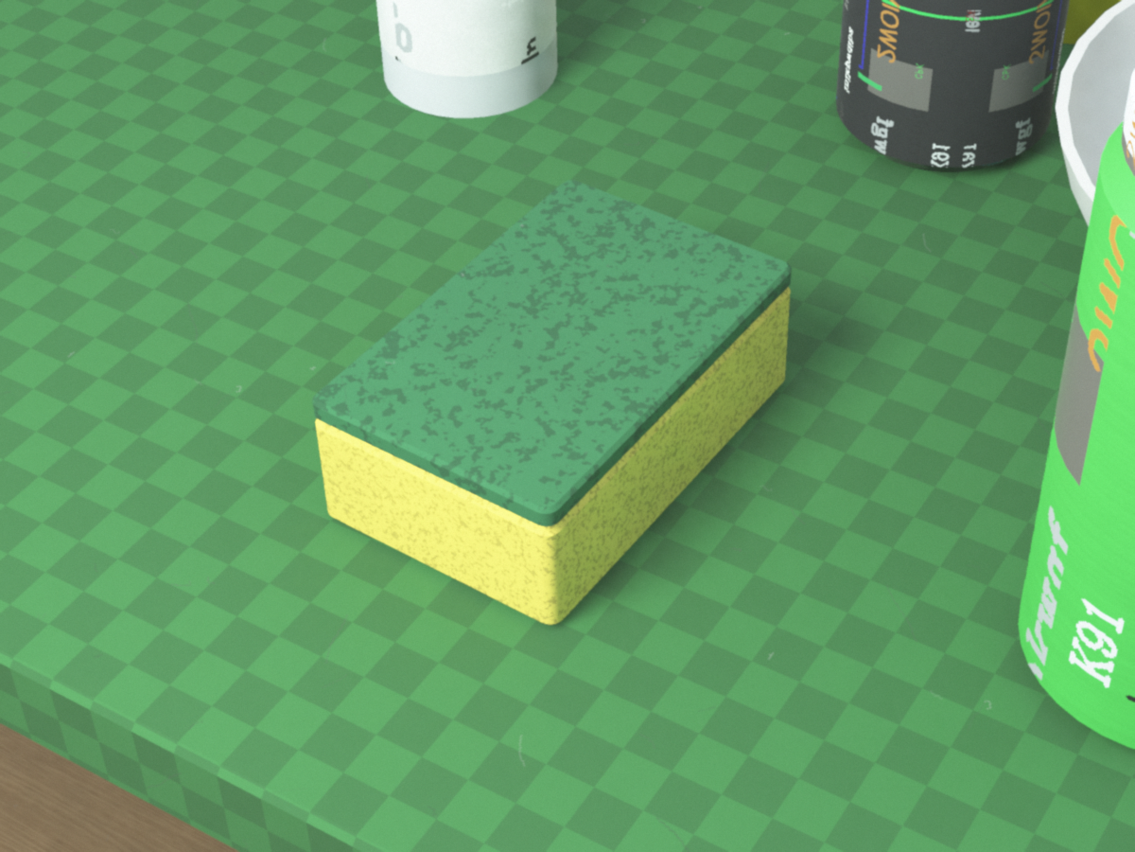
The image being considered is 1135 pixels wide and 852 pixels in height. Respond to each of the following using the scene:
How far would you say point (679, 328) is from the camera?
0.499 meters

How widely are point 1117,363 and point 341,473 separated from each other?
0.621ft

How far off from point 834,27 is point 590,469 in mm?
264

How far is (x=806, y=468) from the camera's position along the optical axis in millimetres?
518

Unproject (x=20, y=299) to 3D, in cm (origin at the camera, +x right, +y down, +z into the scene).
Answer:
(-15.3, -3.5, 57.6)

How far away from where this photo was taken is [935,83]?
0.584 m

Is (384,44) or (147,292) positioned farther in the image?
(384,44)

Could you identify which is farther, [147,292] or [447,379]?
[147,292]

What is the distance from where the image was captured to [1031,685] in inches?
18.25

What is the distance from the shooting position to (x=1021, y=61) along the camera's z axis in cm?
58.2

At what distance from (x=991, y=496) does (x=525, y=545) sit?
123mm

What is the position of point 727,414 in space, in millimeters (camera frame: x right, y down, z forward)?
(40, -3, 516)

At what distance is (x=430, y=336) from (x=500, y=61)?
156 millimetres

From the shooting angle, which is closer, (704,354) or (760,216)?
(704,354)

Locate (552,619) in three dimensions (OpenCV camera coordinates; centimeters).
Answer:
(-0.3, 4.5, 47.7)

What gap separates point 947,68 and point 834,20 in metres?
0.102

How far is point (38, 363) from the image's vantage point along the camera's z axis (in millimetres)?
555

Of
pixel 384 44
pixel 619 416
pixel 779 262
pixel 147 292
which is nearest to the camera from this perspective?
pixel 619 416

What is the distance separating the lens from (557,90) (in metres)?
0.648

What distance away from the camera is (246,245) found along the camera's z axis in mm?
592

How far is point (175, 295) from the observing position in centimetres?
57.6

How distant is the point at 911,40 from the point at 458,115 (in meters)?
0.143

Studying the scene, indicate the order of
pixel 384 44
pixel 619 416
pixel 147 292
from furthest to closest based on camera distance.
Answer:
pixel 384 44
pixel 147 292
pixel 619 416
